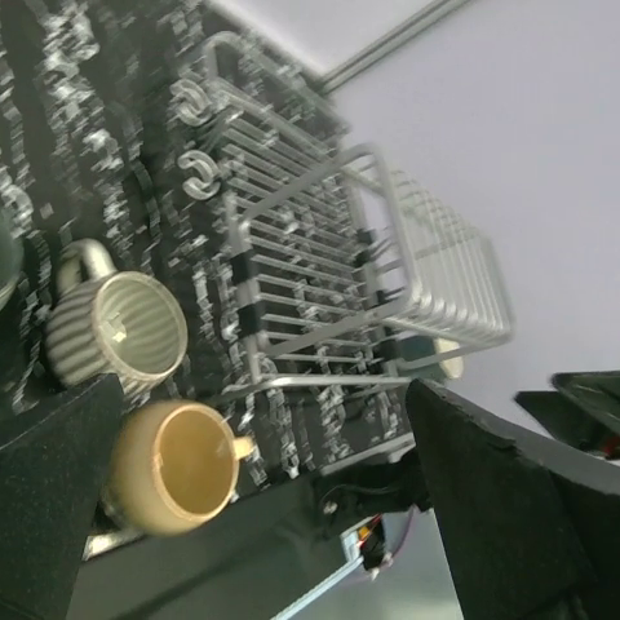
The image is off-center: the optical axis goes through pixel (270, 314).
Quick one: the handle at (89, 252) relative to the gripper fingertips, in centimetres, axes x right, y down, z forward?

(-13.6, -6.7, 23.4)

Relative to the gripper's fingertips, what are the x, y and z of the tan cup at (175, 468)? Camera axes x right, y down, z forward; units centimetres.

(-7.8, 11.0, 27.3)

